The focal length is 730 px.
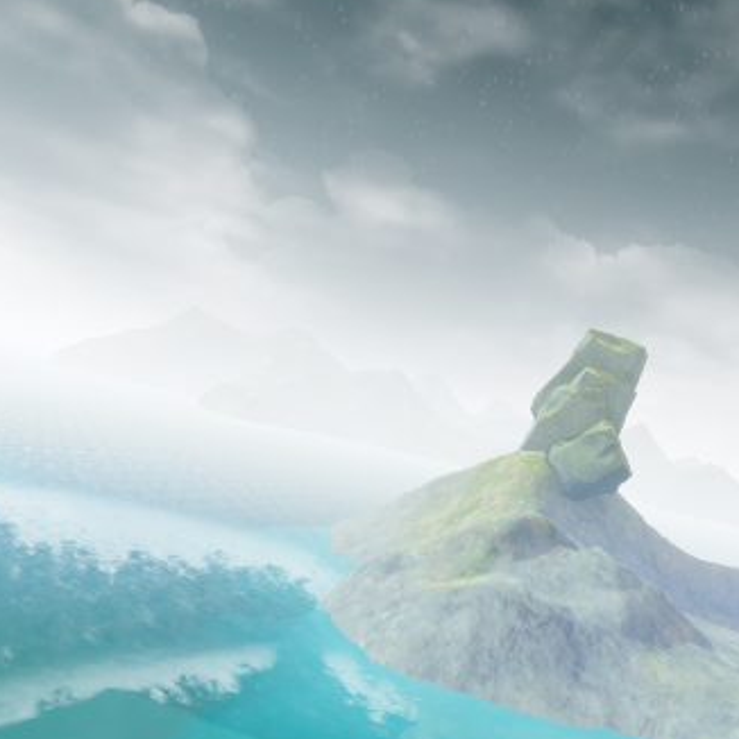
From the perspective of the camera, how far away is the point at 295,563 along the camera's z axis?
6807 centimetres

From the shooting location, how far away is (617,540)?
209ft

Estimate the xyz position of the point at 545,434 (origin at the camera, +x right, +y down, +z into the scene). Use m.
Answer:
(17.69, 6.00, 70.78)

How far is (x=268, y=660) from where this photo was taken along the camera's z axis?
47.2 meters

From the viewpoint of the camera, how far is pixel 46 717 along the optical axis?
146 feet

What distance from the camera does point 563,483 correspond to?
214ft

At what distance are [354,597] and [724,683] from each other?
21.9 metres

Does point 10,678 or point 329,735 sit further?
point 10,678

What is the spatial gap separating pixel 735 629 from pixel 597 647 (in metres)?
22.6

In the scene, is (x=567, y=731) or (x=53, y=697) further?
(x=53, y=697)

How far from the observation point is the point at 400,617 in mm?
44387

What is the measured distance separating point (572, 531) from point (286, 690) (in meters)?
29.9

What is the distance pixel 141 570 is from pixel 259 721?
122 feet

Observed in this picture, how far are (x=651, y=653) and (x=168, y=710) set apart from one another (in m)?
27.1

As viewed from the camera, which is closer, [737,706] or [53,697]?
[737,706]

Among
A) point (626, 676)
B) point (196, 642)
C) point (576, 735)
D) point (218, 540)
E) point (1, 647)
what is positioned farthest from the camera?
point (218, 540)

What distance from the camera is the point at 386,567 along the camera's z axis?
50.2m

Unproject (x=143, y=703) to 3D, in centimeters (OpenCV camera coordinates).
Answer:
(-1194, 1809, 4550)

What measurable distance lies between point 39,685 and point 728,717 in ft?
121

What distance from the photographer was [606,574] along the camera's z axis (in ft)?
158

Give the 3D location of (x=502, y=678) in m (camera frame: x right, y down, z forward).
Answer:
(7.33, 15.79, 39.92)

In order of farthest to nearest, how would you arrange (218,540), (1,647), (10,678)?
(218,540) → (1,647) → (10,678)

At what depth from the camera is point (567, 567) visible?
4880 cm
